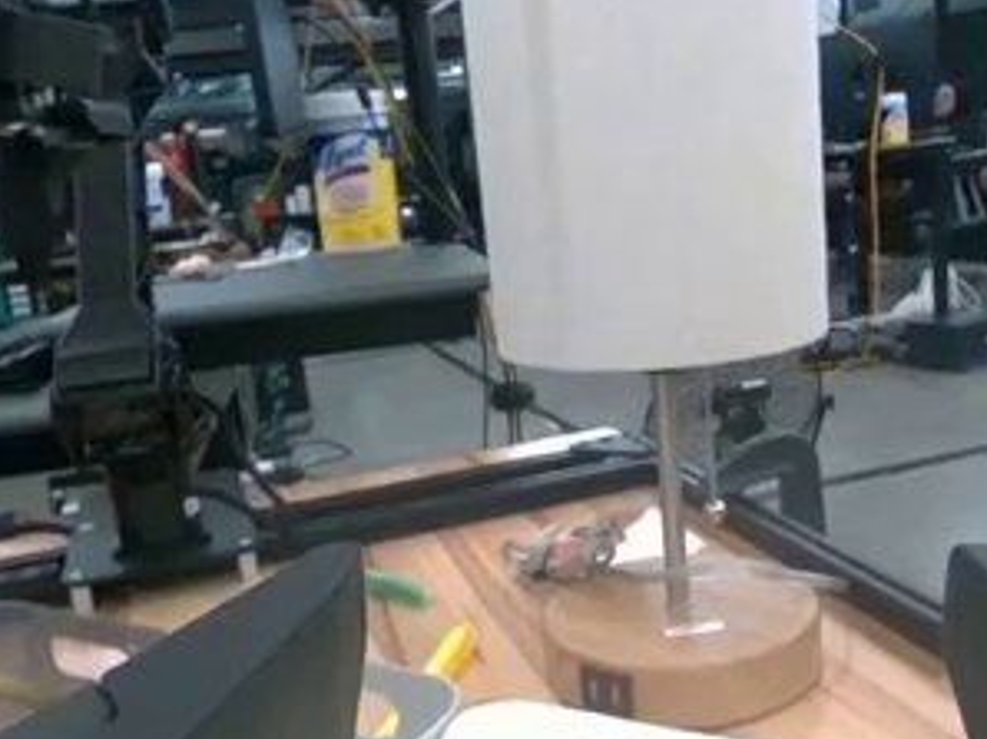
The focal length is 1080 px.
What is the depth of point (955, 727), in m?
0.471
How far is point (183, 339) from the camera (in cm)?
102.2
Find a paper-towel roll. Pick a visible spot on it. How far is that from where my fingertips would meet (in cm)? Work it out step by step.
Where the fingertips would meet: at (661, 592), depth ≈ 10.9 cm
Paper-towel roll: at (640, 4), depth ≈ 39.6 cm
Forward = object depth - fingertip depth = 39.6 - 10.9 = 28.7 cm
Right of the fingertips ≈ 2.0 cm
Down from the fingertips ≈ -16.8 cm
Distance = sqrt(forward^2 + right^2 + down^2) = sqrt(28.7^2 + 2.0^2 + (-16.8)^2) = 33.3 cm
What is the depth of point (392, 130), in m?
1.476
